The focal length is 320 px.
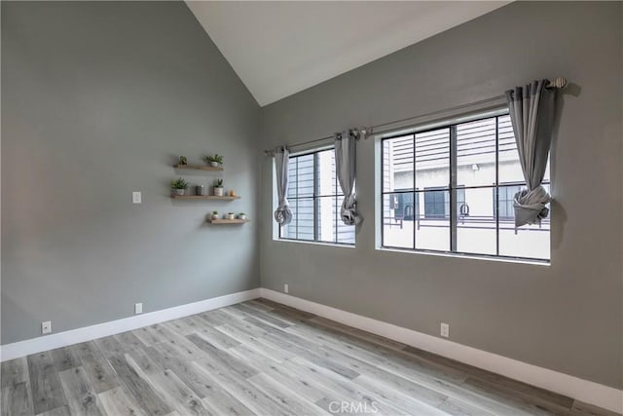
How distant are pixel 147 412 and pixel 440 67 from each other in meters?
3.56

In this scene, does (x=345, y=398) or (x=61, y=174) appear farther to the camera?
(x=61, y=174)

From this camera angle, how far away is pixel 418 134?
3242 mm

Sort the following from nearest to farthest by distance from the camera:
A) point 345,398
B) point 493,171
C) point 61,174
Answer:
point 345,398, point 493,171, point 61,174

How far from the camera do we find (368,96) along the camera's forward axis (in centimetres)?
348

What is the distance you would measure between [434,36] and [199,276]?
3799 mm

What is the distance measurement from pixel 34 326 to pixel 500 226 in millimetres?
4360

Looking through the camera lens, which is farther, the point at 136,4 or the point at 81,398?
the point at 136,4

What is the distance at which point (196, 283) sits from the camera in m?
4.17

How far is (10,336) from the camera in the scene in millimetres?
2949

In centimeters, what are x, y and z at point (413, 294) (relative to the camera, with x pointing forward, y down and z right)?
(310, 84, 98)

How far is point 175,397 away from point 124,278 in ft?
5.97

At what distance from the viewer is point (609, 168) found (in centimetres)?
212

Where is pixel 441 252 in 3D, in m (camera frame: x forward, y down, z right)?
(3.00, 0.42, 1.22)

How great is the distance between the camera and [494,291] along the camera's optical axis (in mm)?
2602

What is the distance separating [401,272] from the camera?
3.20 meters

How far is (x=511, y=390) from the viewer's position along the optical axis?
2.34 meters

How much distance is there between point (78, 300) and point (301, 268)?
2.47 m

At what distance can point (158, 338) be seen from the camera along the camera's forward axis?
3.36 metres

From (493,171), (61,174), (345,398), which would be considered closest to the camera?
(345,398)

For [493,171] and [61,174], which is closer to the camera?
[493,171]

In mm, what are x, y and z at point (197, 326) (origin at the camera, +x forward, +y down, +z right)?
(3670, 1358, -1308)

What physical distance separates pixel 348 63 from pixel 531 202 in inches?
93.0
